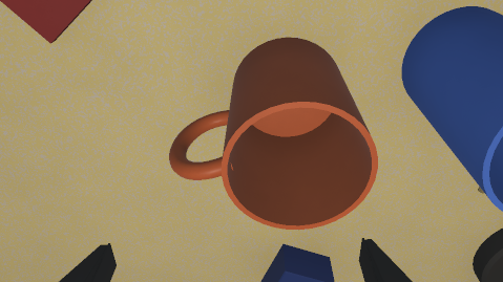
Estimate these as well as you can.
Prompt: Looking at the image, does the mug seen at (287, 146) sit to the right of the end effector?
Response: Yes

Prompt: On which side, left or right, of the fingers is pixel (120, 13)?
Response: left

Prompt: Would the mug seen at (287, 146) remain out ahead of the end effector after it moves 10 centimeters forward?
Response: Yes

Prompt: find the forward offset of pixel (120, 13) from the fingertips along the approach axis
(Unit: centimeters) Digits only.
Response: 15.6

